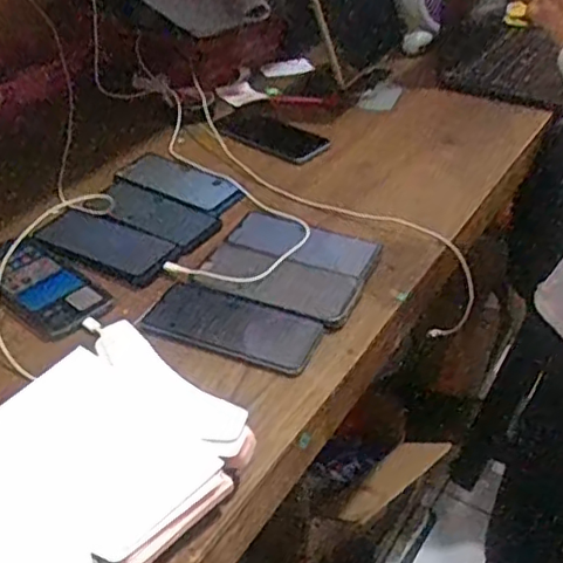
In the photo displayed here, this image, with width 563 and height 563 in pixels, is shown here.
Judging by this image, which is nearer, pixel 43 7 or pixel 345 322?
pixel 345 322

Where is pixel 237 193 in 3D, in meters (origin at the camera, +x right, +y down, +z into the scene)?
(-0.054, -0.101, 0.830)

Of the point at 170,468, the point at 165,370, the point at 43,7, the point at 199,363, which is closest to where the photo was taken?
the point at 170,468

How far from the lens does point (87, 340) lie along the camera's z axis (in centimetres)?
64.2

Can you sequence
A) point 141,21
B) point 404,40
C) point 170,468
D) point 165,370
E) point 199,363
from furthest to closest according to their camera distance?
point 404,40
point 141,21
point 199,363
point 165,370
point 170,468

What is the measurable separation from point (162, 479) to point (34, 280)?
0.985 feet

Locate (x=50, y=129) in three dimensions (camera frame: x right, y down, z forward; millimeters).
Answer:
(-304, -198, 918)

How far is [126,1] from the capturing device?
3.312 feet

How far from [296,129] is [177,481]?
2.101ft

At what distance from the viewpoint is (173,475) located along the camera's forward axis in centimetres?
48.4

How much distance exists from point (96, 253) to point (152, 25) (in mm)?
430

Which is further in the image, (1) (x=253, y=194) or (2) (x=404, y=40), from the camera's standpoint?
(2) (x=404, y=40)

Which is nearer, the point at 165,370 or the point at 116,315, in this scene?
the point at 165,370

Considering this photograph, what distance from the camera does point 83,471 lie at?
50.5 cm

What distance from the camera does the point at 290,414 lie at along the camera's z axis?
57.4cm

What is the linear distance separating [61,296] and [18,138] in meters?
0.34

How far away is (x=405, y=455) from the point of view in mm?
981

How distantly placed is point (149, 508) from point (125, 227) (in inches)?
14.58

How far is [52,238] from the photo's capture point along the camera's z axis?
29.56 inches

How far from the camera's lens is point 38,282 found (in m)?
0.69

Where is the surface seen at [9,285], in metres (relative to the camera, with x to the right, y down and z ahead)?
(-0.273, 0.004, 0.683)

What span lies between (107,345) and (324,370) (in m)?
0.19

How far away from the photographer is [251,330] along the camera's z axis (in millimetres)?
637
